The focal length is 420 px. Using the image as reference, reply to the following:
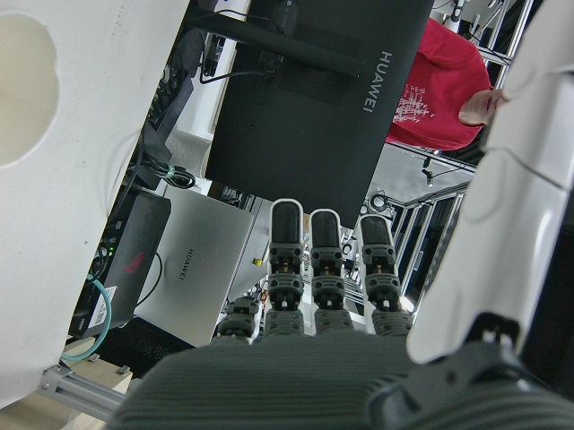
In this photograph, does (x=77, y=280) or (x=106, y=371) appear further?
(x=106, y=371)

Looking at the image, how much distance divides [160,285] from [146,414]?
3.010 ft

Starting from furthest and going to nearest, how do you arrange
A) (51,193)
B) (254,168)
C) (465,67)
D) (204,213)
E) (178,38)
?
(465,67) → (204,213) → (254,168) → (178,38) → (51,193)

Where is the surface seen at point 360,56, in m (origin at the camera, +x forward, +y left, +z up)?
(0.754, -0.132, 0.293)

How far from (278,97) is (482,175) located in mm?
746

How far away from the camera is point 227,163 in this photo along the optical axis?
2.737ft

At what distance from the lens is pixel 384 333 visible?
0.177 metres

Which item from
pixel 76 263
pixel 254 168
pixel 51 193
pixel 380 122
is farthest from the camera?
pixel 254 168

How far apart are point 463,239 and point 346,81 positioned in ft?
2.398

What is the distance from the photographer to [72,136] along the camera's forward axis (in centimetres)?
45.6

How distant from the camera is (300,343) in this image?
102mm

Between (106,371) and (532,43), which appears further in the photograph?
(106,371)

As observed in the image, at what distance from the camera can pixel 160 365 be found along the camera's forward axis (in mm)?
96

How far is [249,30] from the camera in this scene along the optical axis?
69.1 centimetres

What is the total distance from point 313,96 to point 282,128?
0.084 meters

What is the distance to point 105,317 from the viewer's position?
0.739 metres

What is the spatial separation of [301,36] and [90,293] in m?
0.588

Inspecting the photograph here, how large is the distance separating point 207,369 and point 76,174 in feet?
1.526

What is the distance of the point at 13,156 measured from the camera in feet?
0.760

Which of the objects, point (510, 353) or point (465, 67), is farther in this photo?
point (465, 67)

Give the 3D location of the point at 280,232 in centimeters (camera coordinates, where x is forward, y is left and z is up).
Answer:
(20.5, 0.4, -0.7)

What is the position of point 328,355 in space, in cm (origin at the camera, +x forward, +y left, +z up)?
(9.7, -0.9, -3.2)

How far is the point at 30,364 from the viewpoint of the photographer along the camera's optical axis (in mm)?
527
